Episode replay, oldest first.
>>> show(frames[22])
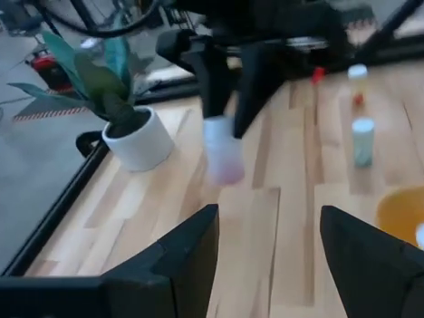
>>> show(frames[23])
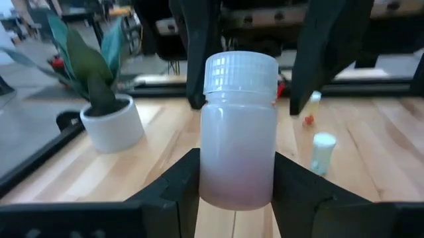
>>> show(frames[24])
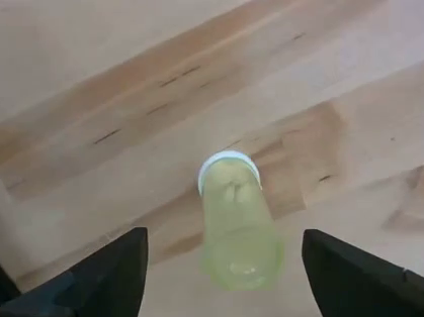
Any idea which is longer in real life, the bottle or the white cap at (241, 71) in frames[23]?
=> bottle
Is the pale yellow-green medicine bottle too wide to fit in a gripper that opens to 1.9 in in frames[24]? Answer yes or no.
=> No.
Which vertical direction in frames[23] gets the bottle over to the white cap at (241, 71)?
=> up
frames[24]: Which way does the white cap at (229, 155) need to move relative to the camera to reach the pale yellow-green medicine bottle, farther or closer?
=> closer
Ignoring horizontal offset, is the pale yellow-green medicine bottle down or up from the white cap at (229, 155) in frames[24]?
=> down
